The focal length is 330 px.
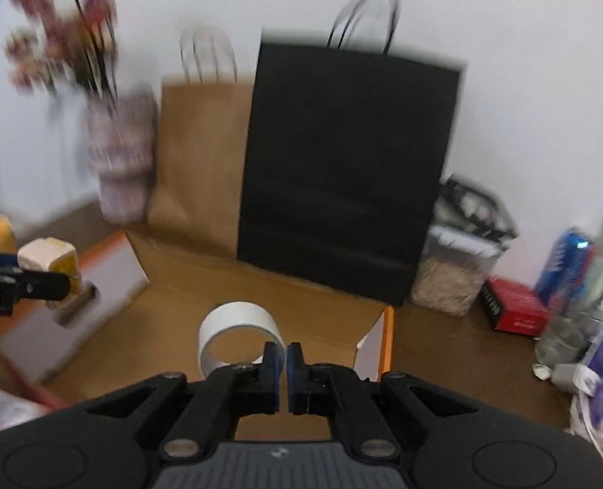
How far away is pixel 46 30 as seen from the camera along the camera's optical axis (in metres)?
0.31

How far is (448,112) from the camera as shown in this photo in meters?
0.33

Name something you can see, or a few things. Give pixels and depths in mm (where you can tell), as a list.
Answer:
- cream case (49, 257)
- red box (515, 311): 403 mm
- box floor (200, 284): 387 mm
- white tape roll (238, 329)

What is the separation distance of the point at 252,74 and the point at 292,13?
12.1 cm

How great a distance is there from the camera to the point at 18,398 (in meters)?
0.19

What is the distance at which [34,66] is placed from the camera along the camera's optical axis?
1.220ft

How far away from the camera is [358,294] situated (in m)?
0.46

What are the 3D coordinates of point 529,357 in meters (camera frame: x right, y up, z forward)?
(0.330, -0.152, 0.377)

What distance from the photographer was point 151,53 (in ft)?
1.67

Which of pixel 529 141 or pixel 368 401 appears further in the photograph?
pixel 529 141

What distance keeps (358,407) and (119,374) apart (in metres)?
0.30

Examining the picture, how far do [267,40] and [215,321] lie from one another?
0.37 m

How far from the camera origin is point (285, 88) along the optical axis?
383 millimetres

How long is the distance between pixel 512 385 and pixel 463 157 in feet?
1.06

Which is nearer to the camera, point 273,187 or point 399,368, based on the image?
point 399,368

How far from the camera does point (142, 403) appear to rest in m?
0.07

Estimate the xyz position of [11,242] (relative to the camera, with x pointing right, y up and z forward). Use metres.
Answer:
(-0.428, 0.014, 0.358)

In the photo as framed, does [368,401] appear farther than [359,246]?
No
